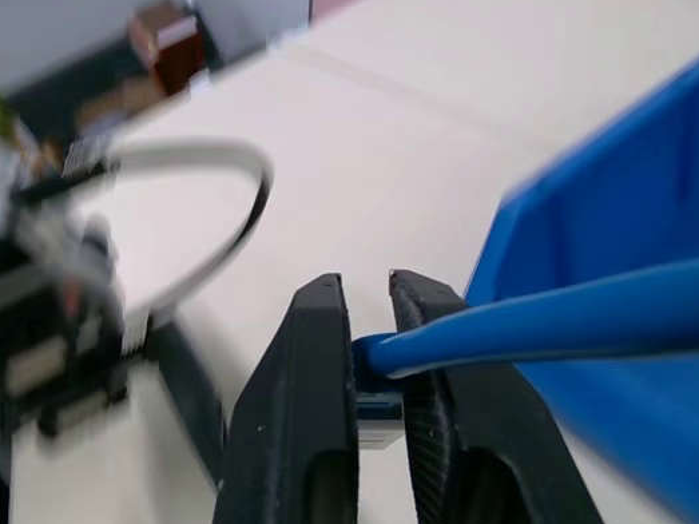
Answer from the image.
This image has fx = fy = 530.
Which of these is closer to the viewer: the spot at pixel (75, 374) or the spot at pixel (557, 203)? The spot at pixel (75, 374)
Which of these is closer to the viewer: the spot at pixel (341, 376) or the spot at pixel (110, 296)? The spot at pixel (341, 376)
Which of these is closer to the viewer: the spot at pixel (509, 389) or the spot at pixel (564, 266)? The spot at pixel (509, 389)
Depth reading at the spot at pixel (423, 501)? 2.7 inches
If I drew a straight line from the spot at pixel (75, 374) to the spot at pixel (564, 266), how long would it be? 7.1 inches
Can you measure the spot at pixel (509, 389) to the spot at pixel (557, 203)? 5.7 inches
